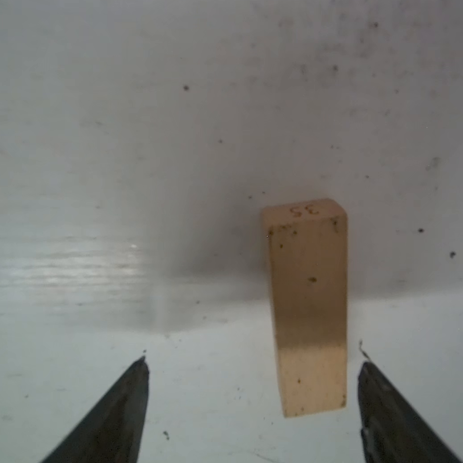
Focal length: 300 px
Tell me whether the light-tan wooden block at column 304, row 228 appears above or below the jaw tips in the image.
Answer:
above
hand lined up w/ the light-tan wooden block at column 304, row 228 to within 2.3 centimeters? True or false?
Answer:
false
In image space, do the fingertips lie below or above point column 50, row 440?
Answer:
above
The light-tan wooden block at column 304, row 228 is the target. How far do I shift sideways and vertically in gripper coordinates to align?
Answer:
right: 1.6 centimeters / up: 4.4 centimeters
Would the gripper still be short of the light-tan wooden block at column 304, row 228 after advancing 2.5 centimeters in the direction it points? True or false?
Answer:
false
